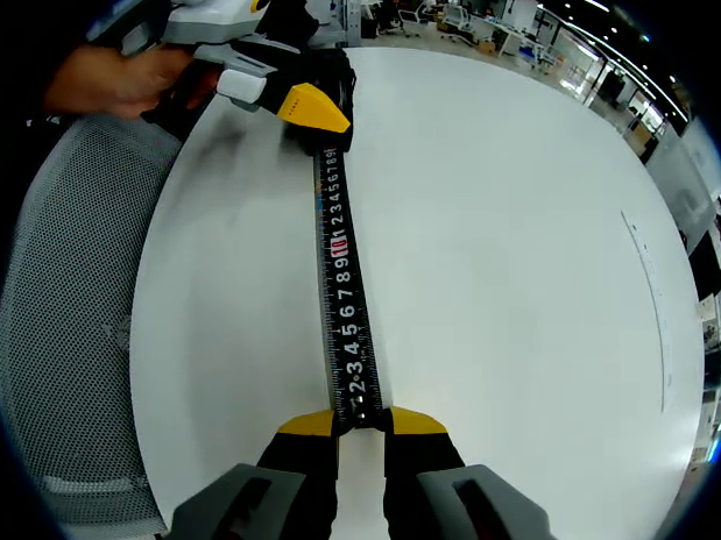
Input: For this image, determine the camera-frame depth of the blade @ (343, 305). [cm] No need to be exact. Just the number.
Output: 13
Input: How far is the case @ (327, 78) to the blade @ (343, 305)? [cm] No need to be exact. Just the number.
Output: 18
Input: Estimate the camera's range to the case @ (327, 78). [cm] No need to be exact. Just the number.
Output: 15
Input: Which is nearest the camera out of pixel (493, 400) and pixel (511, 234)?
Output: pixel (493, 400)
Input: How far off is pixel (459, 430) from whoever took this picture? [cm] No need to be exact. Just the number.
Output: 11
